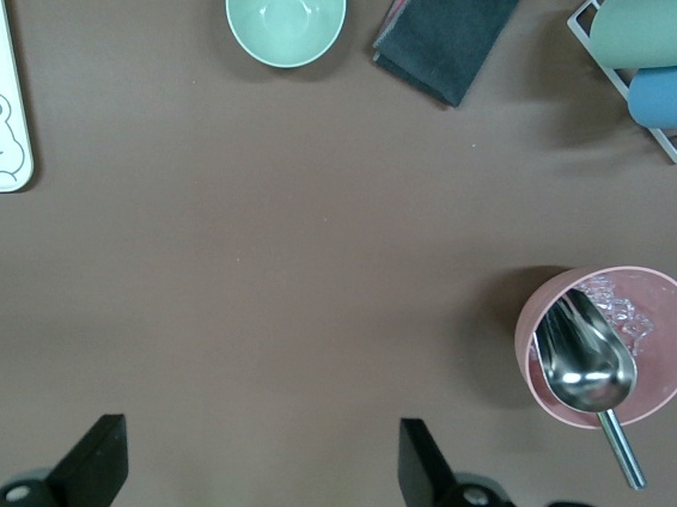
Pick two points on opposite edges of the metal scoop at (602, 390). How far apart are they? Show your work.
True size ~ 8.0 cm
Opposite edges: (577, 409), (636, 367)
Size in the image = sqrt((636 - 577)**2 + (409 - 367)**2) = 72 px
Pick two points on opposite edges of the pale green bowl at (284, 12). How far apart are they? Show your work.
True size ~ 12.0 cm
Opposite edges: (227, 19), (343, 19)
Size in the image = 343 - 227 = 116 px
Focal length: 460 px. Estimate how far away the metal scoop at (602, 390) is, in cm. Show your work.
Distance = focal length * true size / size in the image = 460 * 8.0 / 72 = 51.1 cm
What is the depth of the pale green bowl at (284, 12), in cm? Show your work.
Distance = focal length * true size / size in the image = 460 * 12.0 / 116 = 47.6 cm
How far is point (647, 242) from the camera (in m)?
0.57
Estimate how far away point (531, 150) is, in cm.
54.6
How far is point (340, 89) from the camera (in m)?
0.53
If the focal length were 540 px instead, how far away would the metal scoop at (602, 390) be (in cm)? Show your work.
Distance = focal length * true size / size in the image = 540 * 8.0 / 72 = 60.0 cm
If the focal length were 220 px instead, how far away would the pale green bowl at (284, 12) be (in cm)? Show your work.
Distance = focal length * true size / size in the image = 220 * 12.0 / 116 = 22.8 cm
